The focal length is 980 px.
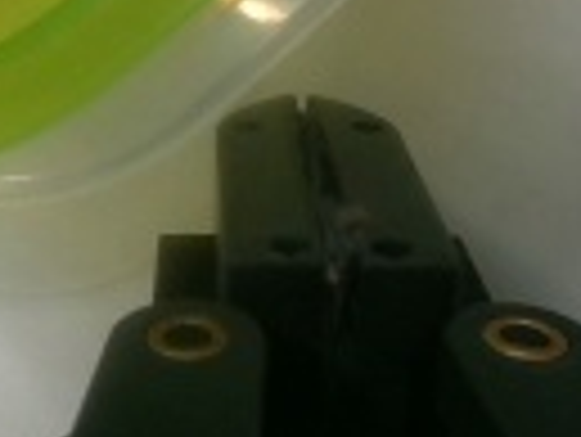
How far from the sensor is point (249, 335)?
0.235 ft

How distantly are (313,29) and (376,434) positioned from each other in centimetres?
5.8

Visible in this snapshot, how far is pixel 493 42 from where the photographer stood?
5.28 inches

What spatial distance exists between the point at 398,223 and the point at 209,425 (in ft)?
0.086

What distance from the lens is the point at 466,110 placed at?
0.130 m

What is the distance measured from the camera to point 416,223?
8.2 cm

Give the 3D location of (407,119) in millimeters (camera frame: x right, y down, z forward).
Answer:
(15, -13, 130)

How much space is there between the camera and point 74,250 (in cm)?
10.9

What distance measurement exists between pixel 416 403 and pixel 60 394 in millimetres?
53

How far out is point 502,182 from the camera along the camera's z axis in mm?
125

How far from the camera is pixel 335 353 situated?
7.8cm

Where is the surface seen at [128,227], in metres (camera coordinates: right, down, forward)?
(-0.018, 0.001, 0.107)

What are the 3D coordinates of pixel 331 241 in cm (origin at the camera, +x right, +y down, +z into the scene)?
(0.3, 0.2, 8.1)

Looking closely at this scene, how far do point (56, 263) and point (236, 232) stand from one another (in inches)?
1.47

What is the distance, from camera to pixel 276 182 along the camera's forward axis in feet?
0.289

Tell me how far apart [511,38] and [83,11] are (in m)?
0.058

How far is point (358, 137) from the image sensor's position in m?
0.094
